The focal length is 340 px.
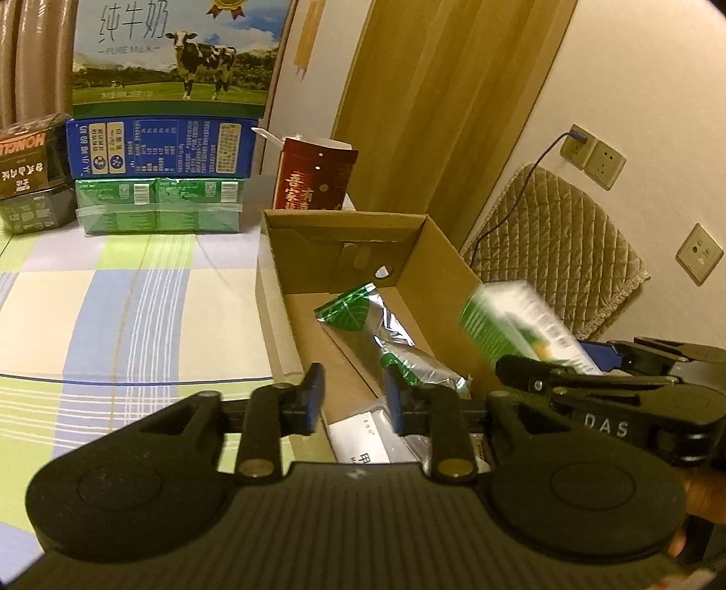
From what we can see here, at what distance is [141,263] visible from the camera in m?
0.40

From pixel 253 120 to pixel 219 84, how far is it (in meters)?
0.07

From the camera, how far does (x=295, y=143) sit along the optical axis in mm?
407

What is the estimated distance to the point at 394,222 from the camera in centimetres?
40.7

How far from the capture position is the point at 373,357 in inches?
14.95

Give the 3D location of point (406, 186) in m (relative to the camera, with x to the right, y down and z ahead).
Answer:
(0.119, -0.251, 0.790)

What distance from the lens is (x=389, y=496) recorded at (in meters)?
0.05

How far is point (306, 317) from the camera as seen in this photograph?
419 millimetres

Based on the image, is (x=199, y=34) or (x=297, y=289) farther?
(x=297, y=289)

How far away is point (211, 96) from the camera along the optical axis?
338 millimetres

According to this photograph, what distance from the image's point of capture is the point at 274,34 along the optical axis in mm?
302

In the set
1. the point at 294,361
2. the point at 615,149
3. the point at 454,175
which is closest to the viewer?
the point at 294,361

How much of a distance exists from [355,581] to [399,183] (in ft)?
2.64

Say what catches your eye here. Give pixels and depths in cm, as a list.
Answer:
- open cardboard box [445,254]: 39.9 cm
- red bag [313,177]: 44.2 cm
- stacked milk carton case [177,50]: 27.9 cm
- white box [359,436]: 27.0 cm
- blue box [159,148]: 36.4 cm

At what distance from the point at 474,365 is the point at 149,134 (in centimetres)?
49.6

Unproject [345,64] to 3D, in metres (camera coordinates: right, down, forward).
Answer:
(-0.022, -0.449, 0.567)

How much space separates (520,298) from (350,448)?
0.18m

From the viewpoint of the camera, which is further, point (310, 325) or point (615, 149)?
point (615, 149)
